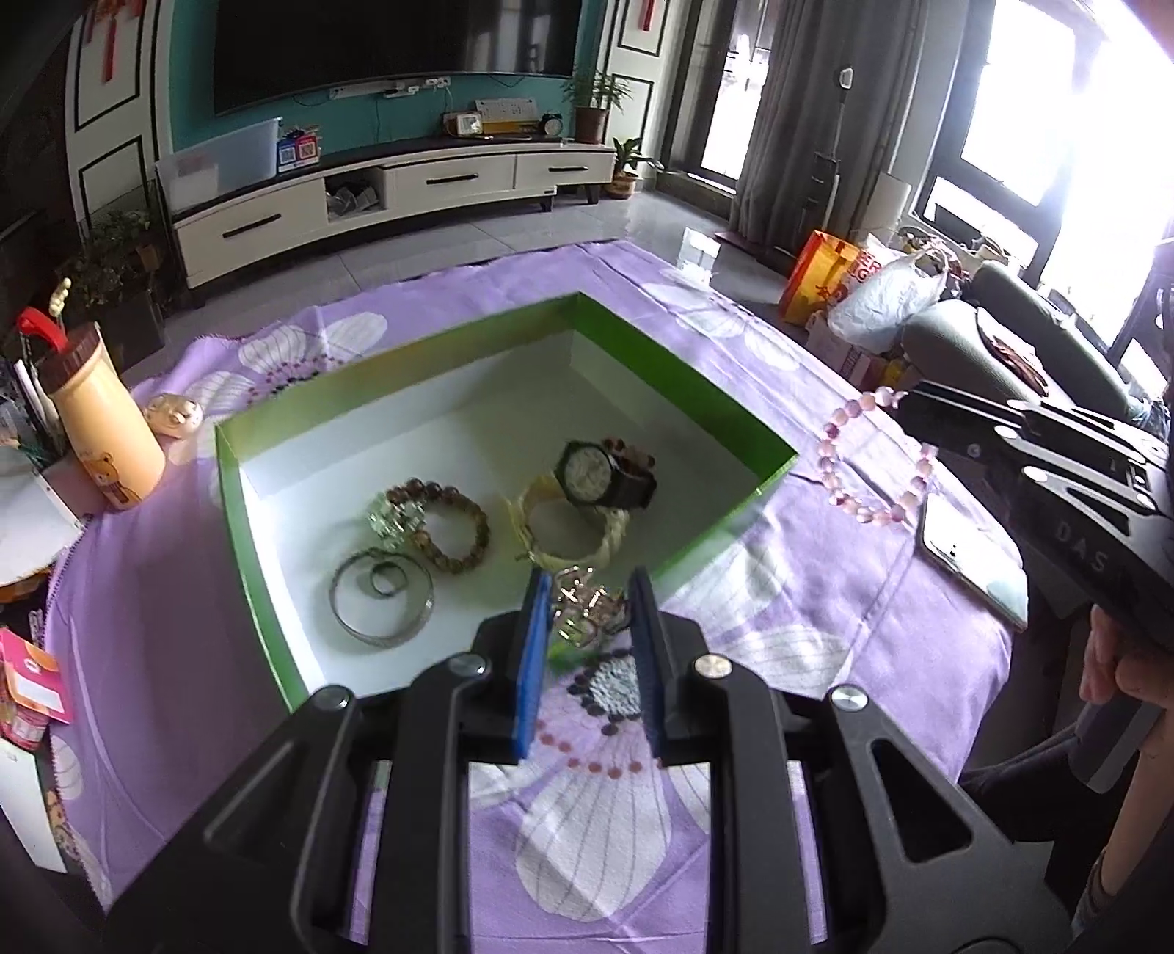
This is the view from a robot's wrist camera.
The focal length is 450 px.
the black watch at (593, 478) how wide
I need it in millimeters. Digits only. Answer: 30
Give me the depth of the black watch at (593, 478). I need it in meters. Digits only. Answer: 0.235
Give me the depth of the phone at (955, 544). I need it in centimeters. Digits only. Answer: 29.6
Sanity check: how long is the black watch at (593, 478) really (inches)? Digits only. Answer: 2.3
